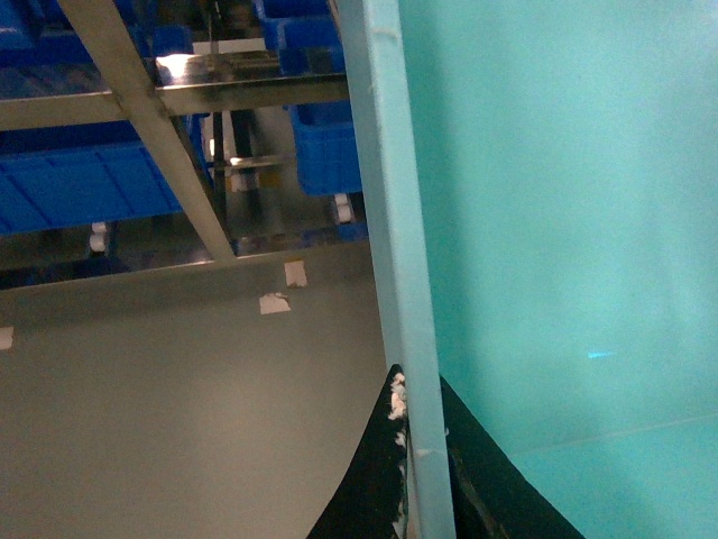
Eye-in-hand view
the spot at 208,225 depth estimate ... 645 millimeters
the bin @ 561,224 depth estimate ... 165 millimeters
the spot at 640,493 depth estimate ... 176 millimeters
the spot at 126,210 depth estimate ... 740 millimeters
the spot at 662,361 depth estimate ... 172 millimeters
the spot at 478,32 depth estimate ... 164 millimeters
